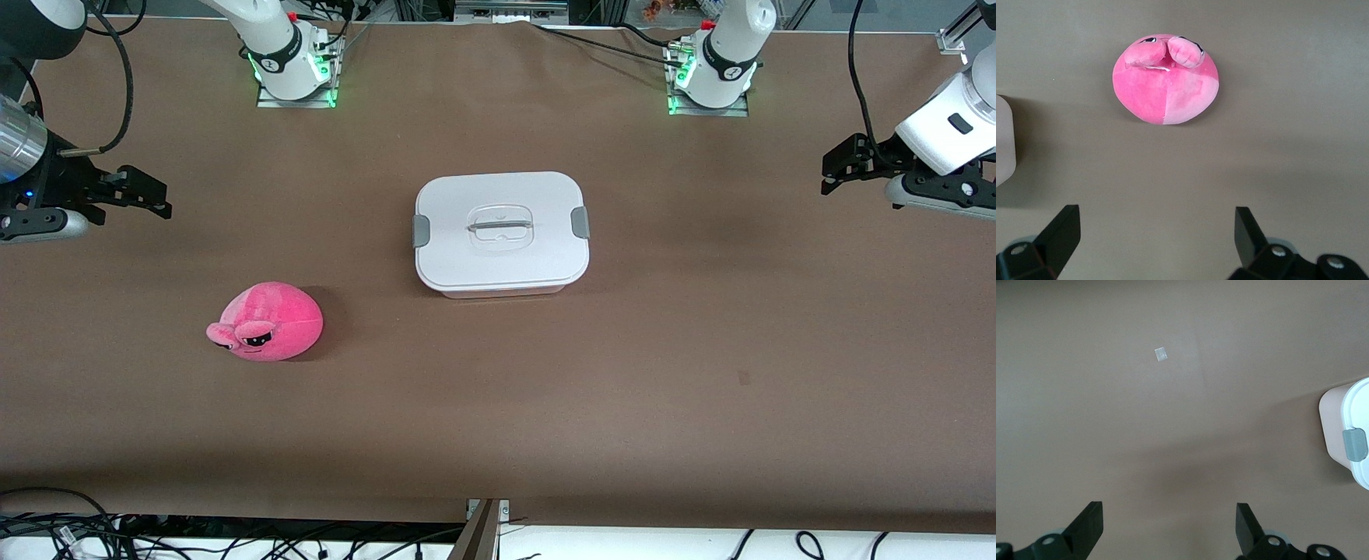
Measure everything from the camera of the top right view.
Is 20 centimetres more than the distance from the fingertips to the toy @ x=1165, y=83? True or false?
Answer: false
